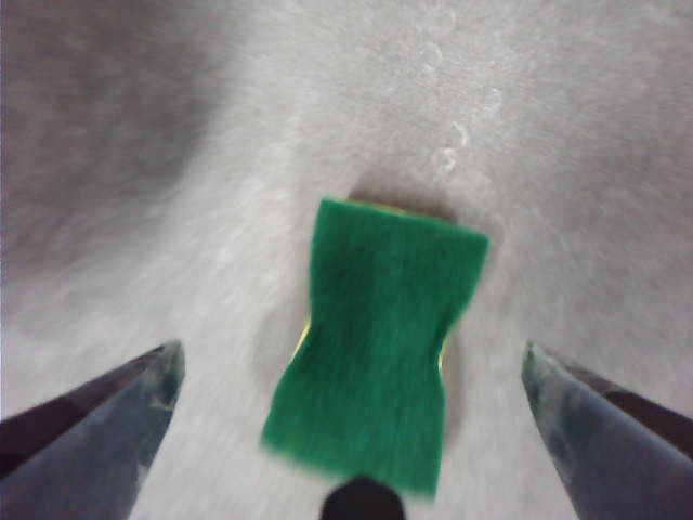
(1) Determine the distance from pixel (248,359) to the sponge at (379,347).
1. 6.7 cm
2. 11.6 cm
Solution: 1.
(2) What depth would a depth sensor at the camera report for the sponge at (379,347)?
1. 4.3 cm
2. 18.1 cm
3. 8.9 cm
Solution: 2.
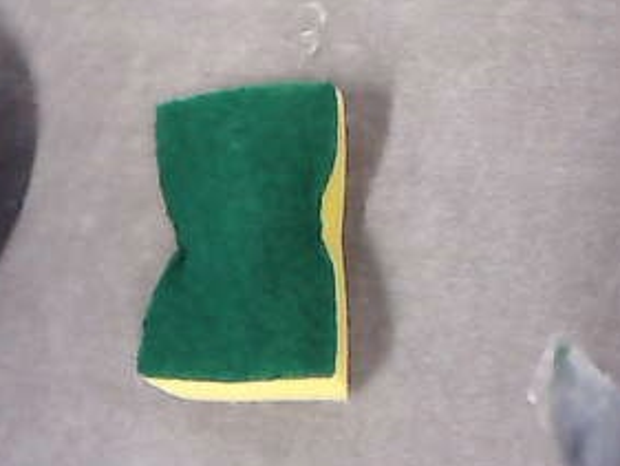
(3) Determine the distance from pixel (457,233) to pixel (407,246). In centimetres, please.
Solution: 1.7 cm.
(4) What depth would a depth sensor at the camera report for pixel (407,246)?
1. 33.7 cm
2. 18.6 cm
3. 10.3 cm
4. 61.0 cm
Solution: 1.
